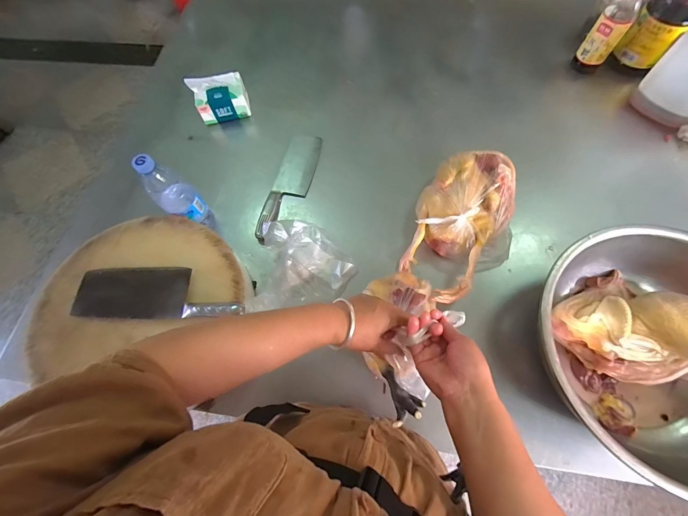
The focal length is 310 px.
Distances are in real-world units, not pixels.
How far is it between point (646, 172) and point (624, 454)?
0.626 meters

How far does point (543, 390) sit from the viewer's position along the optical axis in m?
0.566

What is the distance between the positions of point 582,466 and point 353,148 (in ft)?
2.472

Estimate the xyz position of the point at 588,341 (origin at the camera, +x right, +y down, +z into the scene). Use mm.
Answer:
(392, 134, 492)

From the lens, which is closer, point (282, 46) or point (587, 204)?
point (587, 204)

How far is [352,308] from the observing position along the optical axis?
0.401 m

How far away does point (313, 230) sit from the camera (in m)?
0.638

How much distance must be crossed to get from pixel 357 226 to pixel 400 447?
456 mm

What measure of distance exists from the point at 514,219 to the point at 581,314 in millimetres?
233

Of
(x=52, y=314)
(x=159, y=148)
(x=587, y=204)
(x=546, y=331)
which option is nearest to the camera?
(x=546, y=331)

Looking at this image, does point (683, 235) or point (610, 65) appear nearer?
point (683, 235)

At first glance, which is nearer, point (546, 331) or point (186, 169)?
point (546, 331)

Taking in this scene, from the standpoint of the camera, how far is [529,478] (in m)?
0.275

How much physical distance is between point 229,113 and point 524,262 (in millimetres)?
775

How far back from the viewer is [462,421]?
1.057 ft

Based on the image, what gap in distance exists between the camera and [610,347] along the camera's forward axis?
0.485m

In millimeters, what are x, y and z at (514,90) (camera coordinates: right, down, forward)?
(450, -443, 809)

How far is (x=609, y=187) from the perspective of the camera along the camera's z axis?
0.697 metres

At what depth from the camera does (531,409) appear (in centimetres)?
54.4

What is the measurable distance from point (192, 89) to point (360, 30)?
1.965 ft

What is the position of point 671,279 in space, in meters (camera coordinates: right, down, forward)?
(0.583, 0.039, 0.546)

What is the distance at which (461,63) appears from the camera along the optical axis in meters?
0.837

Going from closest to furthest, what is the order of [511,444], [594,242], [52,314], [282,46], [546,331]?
[511,444]
[546,331]
[594,242]
[52,314]
[282,46]
